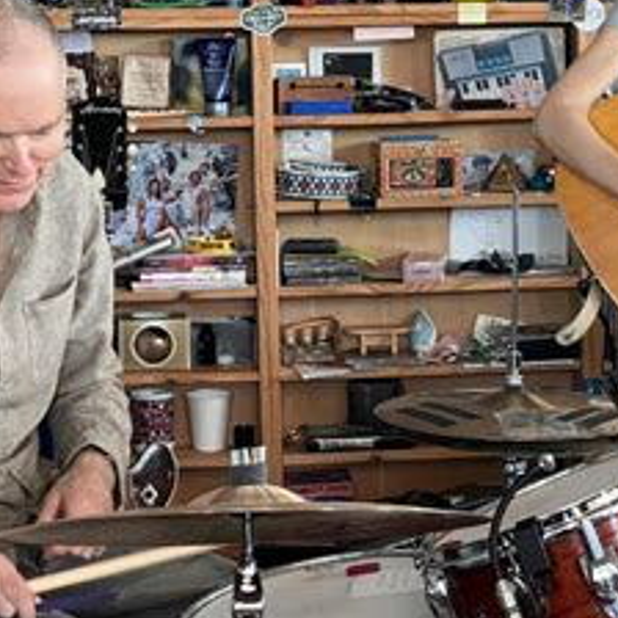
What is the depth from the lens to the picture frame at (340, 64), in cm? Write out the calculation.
Opposite edges: (308, 64), (381, 64)
Actual size parallel to the image plane ≈ 16.6 cm
Size in pixels = 381 − 308 = 73 px
Focal length ≈ 2210 px
Depth = focal length × actual size / size in pixels = 2210 × 16.6 / 73 = 502.5 cm
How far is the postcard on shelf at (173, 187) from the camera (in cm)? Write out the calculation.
Opposite edges: (107, 193), (238, 193)
Actual size parallel to the image plane ≈ 29.5 cm
Size in pixels = 238 − 107 = 131 px
Depth = focal length × actual size / size in pixels = 2210 × 29.5 / 131 = 497.7 cm
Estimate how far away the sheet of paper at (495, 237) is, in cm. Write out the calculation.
Opposite edges: (448, 230), (568, 238)
Actual size parallel to the image plane ≈ 27.7 cm
Size in pixels = √((568 − 448)² + (238 − 230)²) = 120 px
Depth = focal length × actual size / size in pixels = 2210 × 27.7 / 120 = 510.1 cm
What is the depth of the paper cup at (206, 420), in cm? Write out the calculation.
Opposite edges: (208, 387), (208, 453)
Actual size parallel to the image plane ≈ 14.6 cm
Size in pixels = 453 − 387 = 66 px
Depth = focal length × actual size / size in pixels = 2210 × 14.6 / 66 = 488.9 cm
